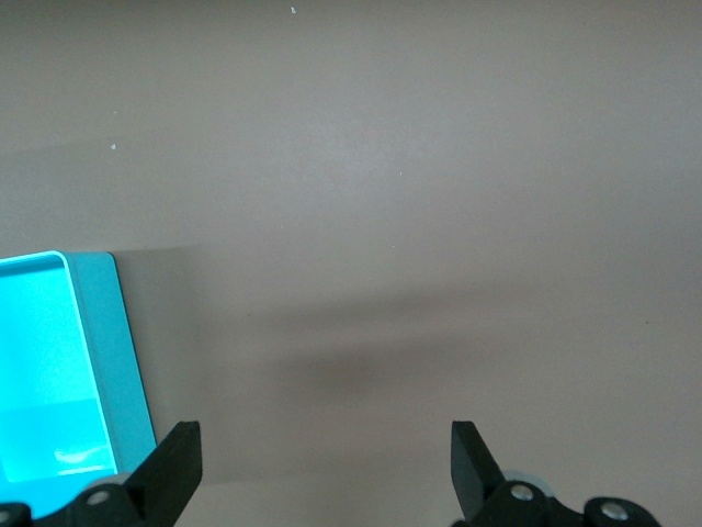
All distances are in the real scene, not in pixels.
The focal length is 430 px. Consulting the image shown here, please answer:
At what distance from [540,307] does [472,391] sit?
0.142 meters

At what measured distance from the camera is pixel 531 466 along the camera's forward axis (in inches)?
22.91

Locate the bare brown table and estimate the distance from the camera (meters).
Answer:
(439, 219), 0.540 meters

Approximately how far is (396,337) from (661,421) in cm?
37.7

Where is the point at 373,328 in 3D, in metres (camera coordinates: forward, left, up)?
(0.562, -0.025, -0.080)

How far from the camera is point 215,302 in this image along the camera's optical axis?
563 millimetres

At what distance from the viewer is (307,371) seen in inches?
22.53

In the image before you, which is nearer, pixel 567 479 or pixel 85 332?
pixel 85 332

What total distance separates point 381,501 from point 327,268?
0.338 meters

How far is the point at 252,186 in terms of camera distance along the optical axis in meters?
0.541

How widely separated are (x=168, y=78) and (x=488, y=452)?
56.5cm

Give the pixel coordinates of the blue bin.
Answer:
[105,352]

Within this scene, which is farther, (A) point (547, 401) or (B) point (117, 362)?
(A) point (547, 401)

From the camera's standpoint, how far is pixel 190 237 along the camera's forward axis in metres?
0.552

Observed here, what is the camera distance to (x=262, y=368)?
1.882ft

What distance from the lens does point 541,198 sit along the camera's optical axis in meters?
0.533

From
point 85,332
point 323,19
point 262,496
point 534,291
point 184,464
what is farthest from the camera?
point 262,496

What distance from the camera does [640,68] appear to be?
509mm

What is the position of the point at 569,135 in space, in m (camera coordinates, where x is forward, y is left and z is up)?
(0.522, -0.266, 0.164)
